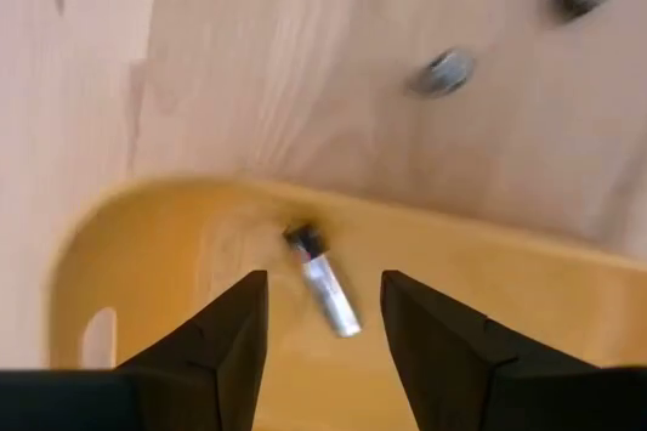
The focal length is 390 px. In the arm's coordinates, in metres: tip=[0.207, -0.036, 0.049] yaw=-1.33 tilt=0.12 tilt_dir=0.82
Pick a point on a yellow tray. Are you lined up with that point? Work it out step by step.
Yellow tray: at (182, 234)
Where the gripper would land: (328, 232)
Gap right in the picture ≈ -0.044 m
Gap up in the picture ≈ 0.013 m
Picture right, in the arm's axes = (cos(yaw), sin(yaw)) = (cos(-1.33), sin(-1.33)) = (0.238, -0.971)
Picture up, in the arm's axes = (-sin(yaw), cos(yaw)) = (0.971, 0.238)
Move = gap right × picture right + gap up × picture up = -0.044 × (0.238, -0.971) + 0.013 × (0.971, 0.238) = (0.002, 0.046) m
Goal = tip + move = (0.207, -0.036) + (0.002, 0.046) = (0.209, 0.010) m
Length of the move = √(0.002² + 0.046²) = 0.046 m
Lined up (within 0.02 m)? 0.046 ≥ 0.02, so no
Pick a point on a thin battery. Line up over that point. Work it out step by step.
Thin battery: at (304, 236)
Where the gripper would land: (328, 232)
Gap right in the picture ≈ -0.009 m
Gap up in the picture ≈ -0.001 m
Picture right, in the arm's axes = (cos(yaw), sin(yaw)) = (cos(-1.33), sin(-1.33)) = (0.238, -0.971)
Picture up, in the arm's axes = (-sin(yaw), cos(yaw)) = (0.971, 0.238)
Move = gap right × picture right + gap up × picture up = -0.009 × (0.238, -0.971) + (-0.001) × (0.971, 0.238) = (-0.003, 0.009) m
Goal = tip + move = (0.207, -0.036) + (-0.003, 0.009) = (0.204, -0.027) m
Length of the move = √((-0.003)² + 0.009²) = 0.009 m
Lined up before the move (within 0.02 m)? 0.009 < 0.02, so yes
